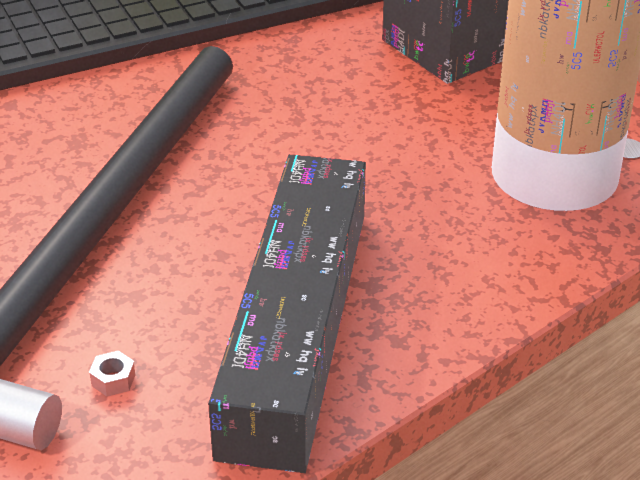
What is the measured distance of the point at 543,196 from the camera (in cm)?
74.7

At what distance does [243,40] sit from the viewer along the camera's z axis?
35.49 inches

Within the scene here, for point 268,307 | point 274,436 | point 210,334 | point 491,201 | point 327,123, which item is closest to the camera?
point 274,436

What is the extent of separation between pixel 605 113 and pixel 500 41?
170mm

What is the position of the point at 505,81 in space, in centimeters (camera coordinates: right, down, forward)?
(10.5, -8.9, 73.0)

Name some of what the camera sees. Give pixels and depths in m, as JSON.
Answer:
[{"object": "box", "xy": [289, 318], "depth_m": 0.620}]

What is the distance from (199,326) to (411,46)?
29.4cm

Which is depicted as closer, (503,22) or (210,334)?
(210,334)

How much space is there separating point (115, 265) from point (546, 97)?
9.98 inches

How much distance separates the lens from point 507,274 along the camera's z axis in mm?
707

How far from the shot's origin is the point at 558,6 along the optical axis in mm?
672

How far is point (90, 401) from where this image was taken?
0.633 meters

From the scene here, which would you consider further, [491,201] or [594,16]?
[491,201]

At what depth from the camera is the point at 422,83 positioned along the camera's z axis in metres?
0.858

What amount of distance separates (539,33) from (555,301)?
0.468 ft

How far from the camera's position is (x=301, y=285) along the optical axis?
63.9 centimetres

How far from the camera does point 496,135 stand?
0.761 metres

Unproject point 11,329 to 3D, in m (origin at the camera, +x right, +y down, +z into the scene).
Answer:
(-0.153, 0.045, 0.644)
